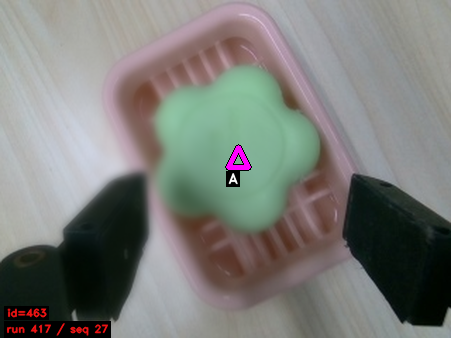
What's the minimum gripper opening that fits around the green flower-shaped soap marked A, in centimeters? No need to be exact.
6
